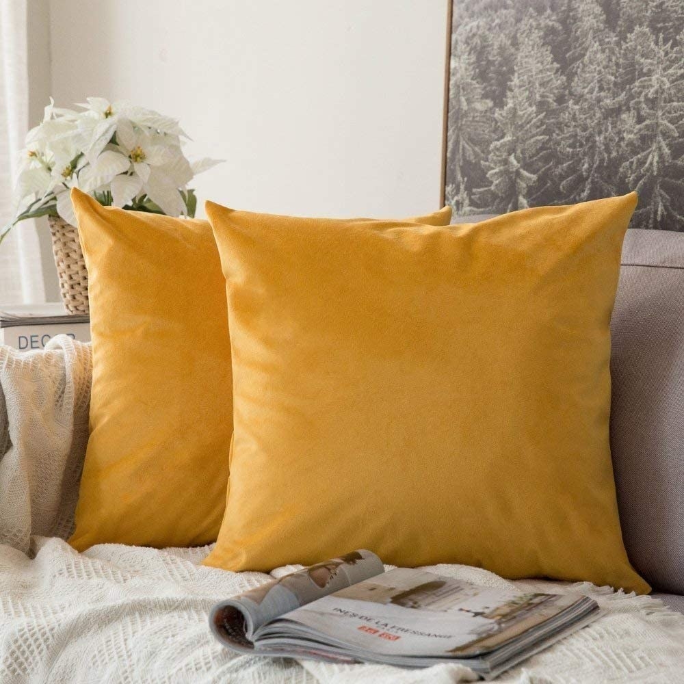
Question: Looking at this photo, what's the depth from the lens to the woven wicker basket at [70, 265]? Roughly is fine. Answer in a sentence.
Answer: The depth is 1.8m.

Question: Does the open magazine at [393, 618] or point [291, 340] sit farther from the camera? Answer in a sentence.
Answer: Point [291, 340] is the farther one.

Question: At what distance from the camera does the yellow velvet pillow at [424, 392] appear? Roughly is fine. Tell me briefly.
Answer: 1.4m.

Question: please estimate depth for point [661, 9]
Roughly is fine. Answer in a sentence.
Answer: It's about 1.7m away.

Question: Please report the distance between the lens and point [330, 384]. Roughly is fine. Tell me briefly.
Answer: Depth: 1.4m.

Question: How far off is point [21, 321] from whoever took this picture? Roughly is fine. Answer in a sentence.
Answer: Point [21, 321] sits about 1.8m away.

